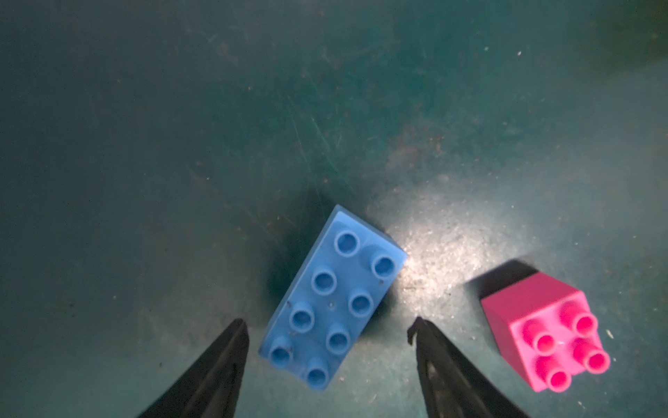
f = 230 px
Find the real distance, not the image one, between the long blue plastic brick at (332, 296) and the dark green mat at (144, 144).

3.8 inches.

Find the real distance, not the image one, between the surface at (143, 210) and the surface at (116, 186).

0.6 inches.

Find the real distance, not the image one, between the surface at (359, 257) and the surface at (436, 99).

2.7 inches.

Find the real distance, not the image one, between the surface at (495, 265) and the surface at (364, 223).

2.6 inches.

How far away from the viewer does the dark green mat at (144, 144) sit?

3.9 inches.

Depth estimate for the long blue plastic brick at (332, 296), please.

3.4 inches.

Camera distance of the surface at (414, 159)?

3.9 inches.

